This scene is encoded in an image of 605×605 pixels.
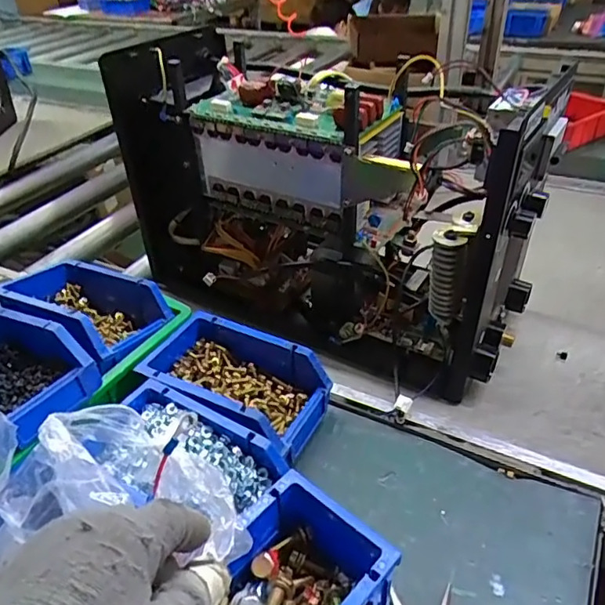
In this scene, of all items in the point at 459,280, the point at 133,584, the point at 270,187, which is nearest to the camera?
the point at 133,584

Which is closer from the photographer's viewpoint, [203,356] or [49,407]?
[49,407]

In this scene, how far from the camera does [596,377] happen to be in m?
0.588

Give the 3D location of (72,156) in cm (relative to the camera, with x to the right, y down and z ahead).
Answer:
(-46.2, -29.3, 107.6)

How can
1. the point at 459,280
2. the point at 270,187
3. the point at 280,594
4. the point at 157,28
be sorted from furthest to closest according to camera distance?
the point at 157,28 > the point at 270,187 > the point at 459,280 > the point at 280,594

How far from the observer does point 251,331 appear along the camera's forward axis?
535mm

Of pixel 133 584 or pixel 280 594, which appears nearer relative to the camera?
pixel 133 584

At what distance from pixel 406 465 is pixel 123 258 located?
4.011ft

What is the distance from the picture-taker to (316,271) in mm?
649

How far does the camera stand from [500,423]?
21.59 inches

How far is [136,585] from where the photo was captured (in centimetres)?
19.9

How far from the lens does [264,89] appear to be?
0.596 metres

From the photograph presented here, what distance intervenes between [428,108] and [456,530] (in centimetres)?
40.0

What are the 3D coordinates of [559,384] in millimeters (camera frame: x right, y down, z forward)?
(282, 90, 587)

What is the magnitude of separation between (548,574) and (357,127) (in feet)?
1.358

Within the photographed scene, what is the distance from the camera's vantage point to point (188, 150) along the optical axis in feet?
2.097

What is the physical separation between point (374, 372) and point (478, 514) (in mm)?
197

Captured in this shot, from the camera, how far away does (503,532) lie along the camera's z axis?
0.440 meters

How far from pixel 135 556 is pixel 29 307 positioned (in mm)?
378

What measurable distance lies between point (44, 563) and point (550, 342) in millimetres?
588

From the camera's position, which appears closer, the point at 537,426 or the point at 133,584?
the point at 133,584

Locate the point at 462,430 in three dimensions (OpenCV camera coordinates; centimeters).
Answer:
(16.2, 13.0, 54.2)

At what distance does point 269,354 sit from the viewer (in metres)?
0.546
